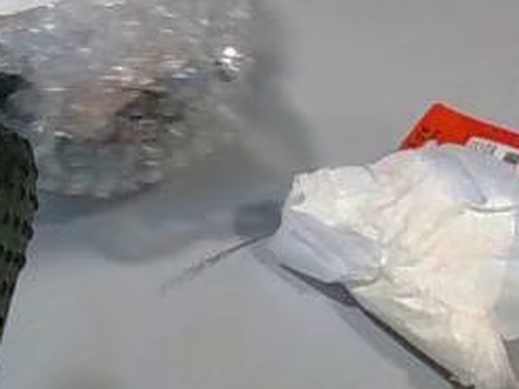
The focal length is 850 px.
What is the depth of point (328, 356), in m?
0.198
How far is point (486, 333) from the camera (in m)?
0.189
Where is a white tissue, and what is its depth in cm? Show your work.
Position in the image: (438, 236)
Endpoints: (384, 320), (491, 159)
Span in pixels = sqrt((491 - 384)^2 + (320 - 159)^2) = 193 px
Real span ≈ 4.8 cm
Depth = focal length * real span / span in pixels = 850 * 4.8 / 193 = 21.1 cm
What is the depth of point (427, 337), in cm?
19.3
